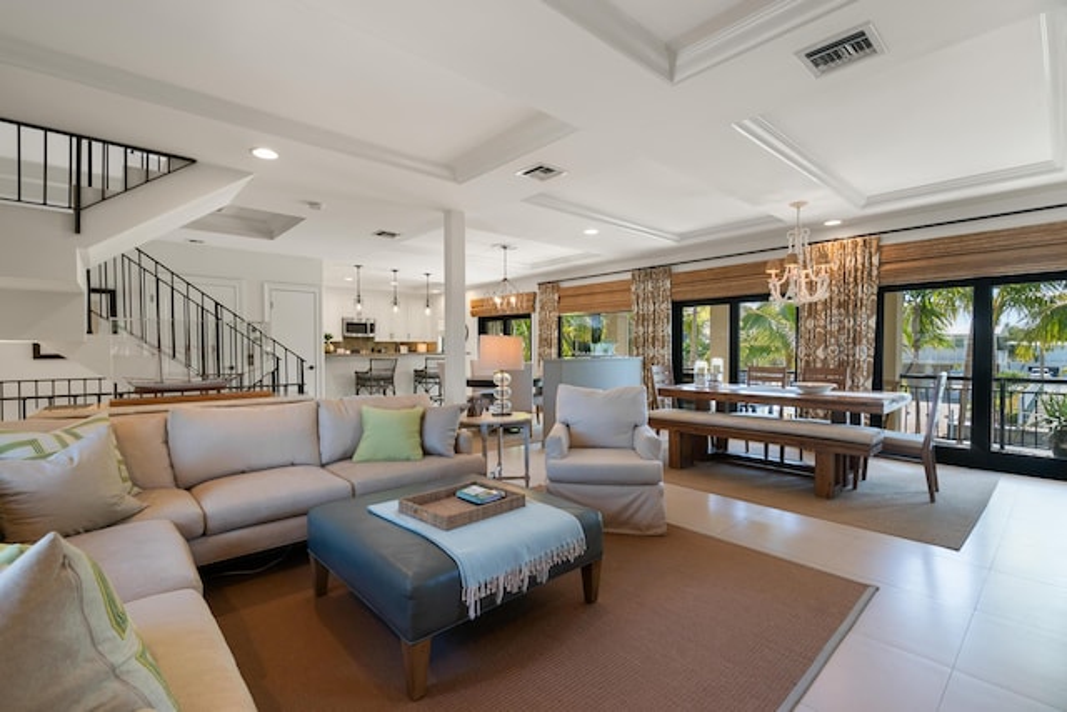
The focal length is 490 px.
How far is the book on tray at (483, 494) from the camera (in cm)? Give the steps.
Edge pixels: (458, 489), (502, 499)
Physical size: about 22.3 cm
Apparent size = sqrt((502 - 458)^2 + (499 - 489)^2) = 45 px
Distance from the camera = focal length * physical size / apparent size = 490 * 22.3 / 45 = 242.8 cm
